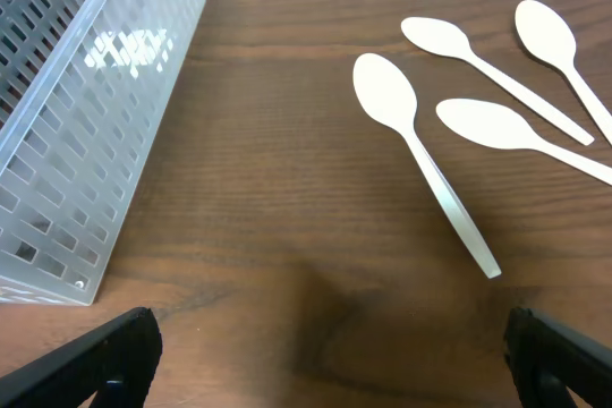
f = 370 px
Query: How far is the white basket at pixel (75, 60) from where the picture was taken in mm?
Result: 177 millimetres
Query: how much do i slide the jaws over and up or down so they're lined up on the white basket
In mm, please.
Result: 122 millimetres to the left; 60 millimetres up
